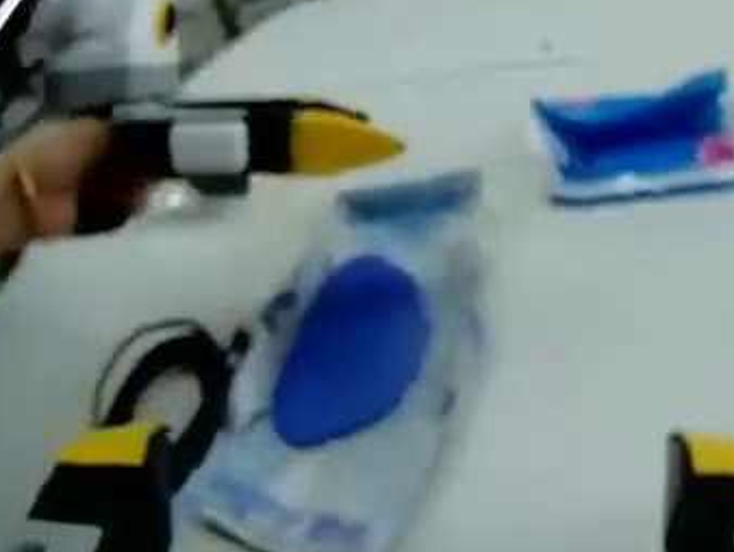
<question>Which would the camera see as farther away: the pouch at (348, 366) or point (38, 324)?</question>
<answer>The farther one is point (38, 324).</answer>
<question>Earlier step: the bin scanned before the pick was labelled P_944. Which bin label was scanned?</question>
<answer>The scanned bin was labelled P_944.</answer>
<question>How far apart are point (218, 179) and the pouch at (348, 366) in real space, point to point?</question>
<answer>Straight line: 104 millimeters.</answer>
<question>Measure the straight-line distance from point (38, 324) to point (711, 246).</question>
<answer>~576 millimeters</answer>
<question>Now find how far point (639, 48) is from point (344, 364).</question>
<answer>About 370 millimeters apart.</answer>
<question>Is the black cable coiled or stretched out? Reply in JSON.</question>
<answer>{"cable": "coiled"}</answer>
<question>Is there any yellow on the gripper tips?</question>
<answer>Yes, the gripper tips have yellow on them.</answer>
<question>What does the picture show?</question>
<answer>A blurry view of a white table with a clear packet with a blue oval, a blue package, a coiled black cable, and a hand near a black and yellow gripper device.</answer>
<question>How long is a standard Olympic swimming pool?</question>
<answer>A standard Olympic swimming pool is 50 metres long.</answer>
